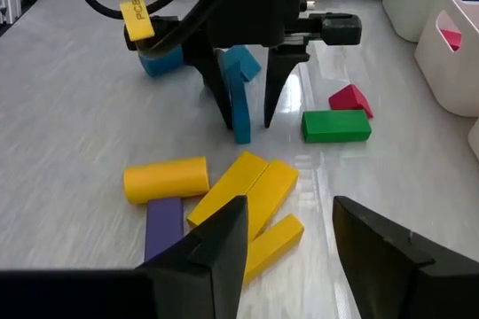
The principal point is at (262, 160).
<question>Could you estimate how far the yellow cylinder is from the gripper's fingertips in each direction? Please give signed x, y, z in cm, where the axes are x right, y up, z forward.</question>
<answer>(-8.2, 0.4, 10.5)</answer>
<question>In the camera frame (x right, y up, z forward), what are the coordinates of the purple bar if the origin is placed at the point where the gripper's fingertips meet? Use cm.</question>
<answer>(-8.1, -2.8, 9.7)</answer>
<question>Please provide the x, y, z coordinates, in cm, of the red wedge in a frame centered at the closed fingertips of the gripper and aligned with the camera (x right, y up, z forward).</question>
<answer>(7.9, 8.2, 17.9)</answer>
